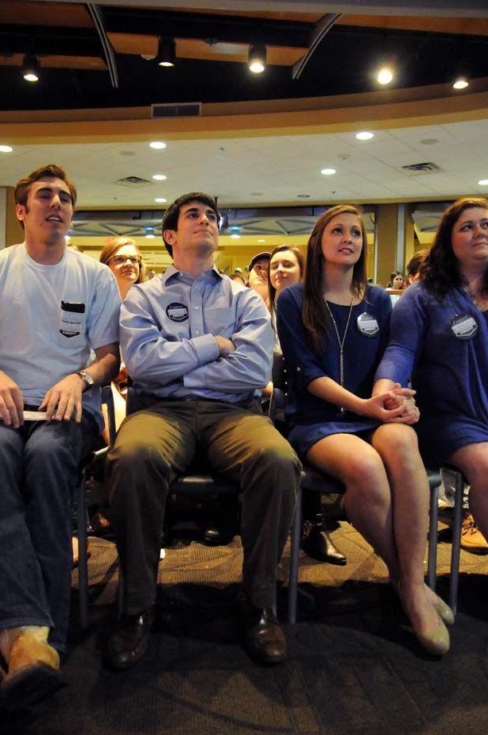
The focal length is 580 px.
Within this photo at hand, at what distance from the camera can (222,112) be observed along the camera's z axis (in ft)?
21.3

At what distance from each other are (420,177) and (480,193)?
172cm

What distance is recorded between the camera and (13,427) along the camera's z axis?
5.54ft

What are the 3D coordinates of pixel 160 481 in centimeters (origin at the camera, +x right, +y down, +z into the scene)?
(-25, 34, 170)

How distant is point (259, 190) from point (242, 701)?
8.86 m

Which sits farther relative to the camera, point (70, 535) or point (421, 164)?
point (421, 164)

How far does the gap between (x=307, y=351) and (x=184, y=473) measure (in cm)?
65

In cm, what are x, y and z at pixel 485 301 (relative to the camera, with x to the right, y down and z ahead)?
(92, -25, 221)

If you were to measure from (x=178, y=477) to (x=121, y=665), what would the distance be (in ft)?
1.80

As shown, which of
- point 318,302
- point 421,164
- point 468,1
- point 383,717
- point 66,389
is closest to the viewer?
point 383,717

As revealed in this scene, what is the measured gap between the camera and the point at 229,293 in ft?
7.28

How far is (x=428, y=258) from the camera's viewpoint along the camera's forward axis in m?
2.27

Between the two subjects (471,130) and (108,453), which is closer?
(108,453)

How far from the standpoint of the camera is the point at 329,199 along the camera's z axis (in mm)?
10217

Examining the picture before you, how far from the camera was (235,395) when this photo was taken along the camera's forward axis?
2104mm

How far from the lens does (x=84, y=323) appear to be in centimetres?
202

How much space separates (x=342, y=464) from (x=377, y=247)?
9.29 m

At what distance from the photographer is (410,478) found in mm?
1790

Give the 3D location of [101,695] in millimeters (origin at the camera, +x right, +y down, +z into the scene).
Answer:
(-372, 856, 1489)

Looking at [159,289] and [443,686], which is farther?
[159,289]

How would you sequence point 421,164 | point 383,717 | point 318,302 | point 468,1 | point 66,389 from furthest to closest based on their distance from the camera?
1. point 421,164
2. point 468,1
3. point 318,302
4. point 66,389
5. point 383,717

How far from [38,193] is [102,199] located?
862 centimetres

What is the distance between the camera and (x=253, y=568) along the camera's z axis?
5.65 feet
